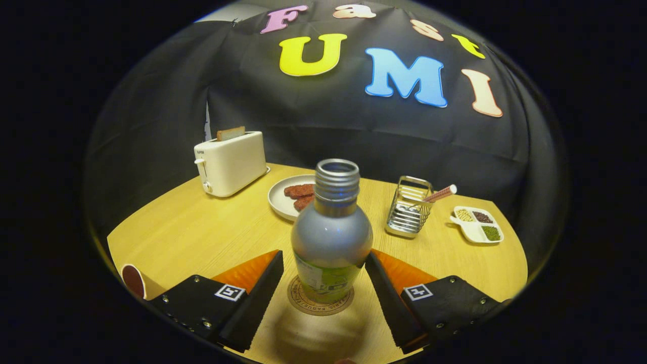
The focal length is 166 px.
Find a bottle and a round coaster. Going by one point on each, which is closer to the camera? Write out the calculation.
Bottle: at (332, 238), depth: about 9.2 cm
Round coaster: at (318, 308), depth: about 14.7 cm
Depths: 9.2 < 14.7
Answer: bottle
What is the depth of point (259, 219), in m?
0.333
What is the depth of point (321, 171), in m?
0.086
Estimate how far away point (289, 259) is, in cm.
23.7
